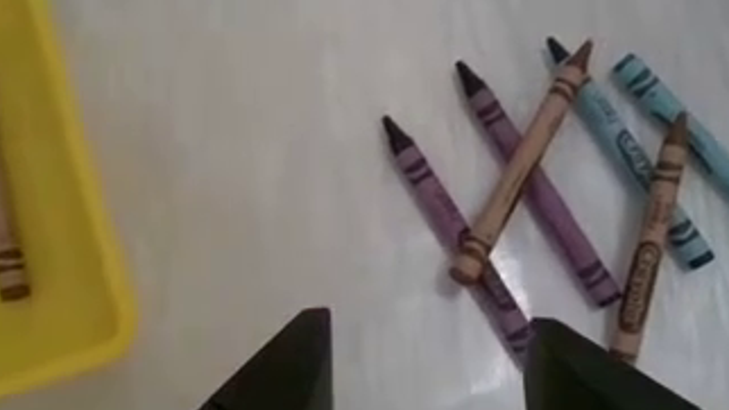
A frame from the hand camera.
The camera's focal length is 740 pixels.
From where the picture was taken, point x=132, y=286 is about 22.4 centimetres away.
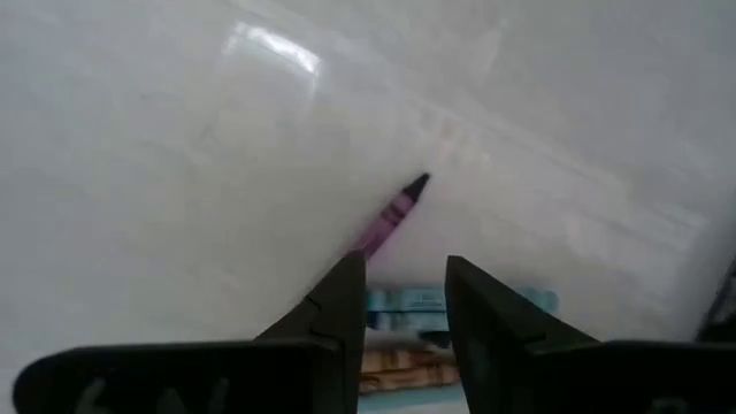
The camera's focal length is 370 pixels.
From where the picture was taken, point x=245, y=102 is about 14.7 centimetres away.
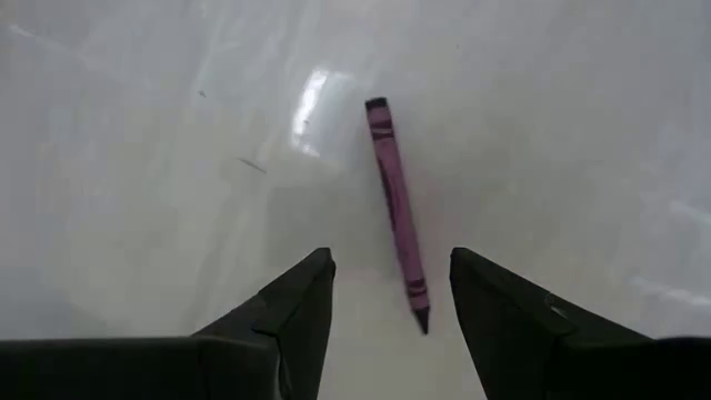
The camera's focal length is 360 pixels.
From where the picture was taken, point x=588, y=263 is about 12.6 centimetres away.
